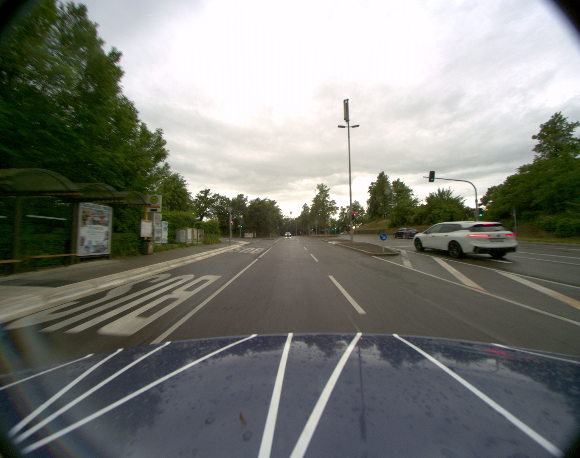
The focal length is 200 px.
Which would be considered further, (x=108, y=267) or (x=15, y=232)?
(x=108, y=267)

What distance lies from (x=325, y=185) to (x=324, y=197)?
334 centimetres

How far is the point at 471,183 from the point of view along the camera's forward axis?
65.0 ft

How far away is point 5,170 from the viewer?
651 cm

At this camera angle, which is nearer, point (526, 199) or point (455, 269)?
point (455, 269)

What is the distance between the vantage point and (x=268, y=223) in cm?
5481

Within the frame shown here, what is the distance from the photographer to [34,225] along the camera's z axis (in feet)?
22.6

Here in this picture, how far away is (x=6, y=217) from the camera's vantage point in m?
6.45

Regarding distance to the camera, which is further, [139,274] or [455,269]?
[455,269]

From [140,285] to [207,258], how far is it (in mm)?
5545

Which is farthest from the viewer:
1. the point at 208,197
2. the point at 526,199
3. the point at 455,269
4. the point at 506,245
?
the point at 208,197

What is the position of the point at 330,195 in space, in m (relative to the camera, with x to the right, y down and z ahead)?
(8.98, -8.33, 46.94)

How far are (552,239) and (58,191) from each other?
29247 mm

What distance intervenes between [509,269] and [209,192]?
48412 mm

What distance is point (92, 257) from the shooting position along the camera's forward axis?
25.9 feet

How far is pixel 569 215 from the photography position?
15961mm

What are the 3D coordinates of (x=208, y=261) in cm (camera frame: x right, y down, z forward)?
(-446, 161, 1096)

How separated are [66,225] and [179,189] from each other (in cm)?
1425

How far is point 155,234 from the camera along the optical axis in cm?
1230

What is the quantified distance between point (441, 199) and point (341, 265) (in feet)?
104

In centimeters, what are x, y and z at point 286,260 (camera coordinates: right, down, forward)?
(-27, 160, 1099)

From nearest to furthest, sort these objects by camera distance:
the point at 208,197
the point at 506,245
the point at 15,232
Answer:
1. the point at 15,232
2. the point at 506,245
3. the point at 208,197

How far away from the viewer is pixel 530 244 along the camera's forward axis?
14342 millimetres
